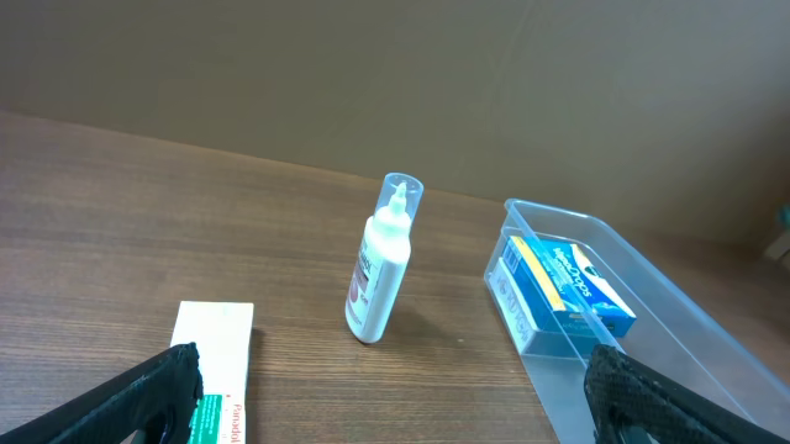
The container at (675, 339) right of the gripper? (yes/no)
Yes.

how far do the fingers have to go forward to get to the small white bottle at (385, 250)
Around 7.1in.

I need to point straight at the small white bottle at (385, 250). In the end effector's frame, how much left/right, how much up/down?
Left: 0.3in, then down: 2.9in.

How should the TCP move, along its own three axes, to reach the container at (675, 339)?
Right: 9.6in, then down: 6.8in, then forward: 7.7in.

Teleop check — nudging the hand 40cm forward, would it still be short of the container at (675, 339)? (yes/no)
No.

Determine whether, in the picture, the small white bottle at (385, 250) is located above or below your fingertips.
Above.

